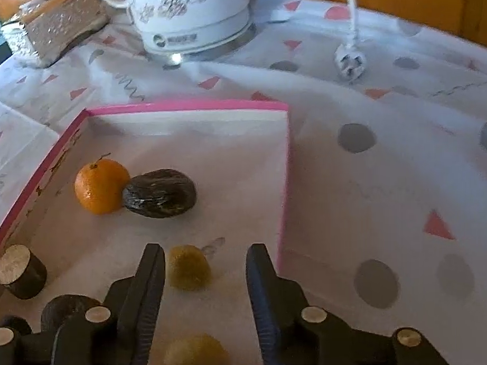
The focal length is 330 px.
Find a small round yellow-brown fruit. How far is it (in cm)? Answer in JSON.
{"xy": [192, 358], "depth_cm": 12.7}
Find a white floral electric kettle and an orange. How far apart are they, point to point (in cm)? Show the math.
White floral electric kettle: at (186, 0), depth ≈ 31.4 cm
Orange: at (99, 184), depth ≈ 20.4 cm
Difference in the image plane ≈ 19.4 cm
Depth difference = 31.4 − 20.4 = 11.0 cm
Straight-line distance = √(difference in the image plane² + depth difference²) = √(19.4² + 11.0²) = 22.3 cm
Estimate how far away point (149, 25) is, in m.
0.346
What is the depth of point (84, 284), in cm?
18.5
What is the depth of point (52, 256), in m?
0.203
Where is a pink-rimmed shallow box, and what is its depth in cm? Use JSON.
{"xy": [231, 146], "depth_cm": 24.6}
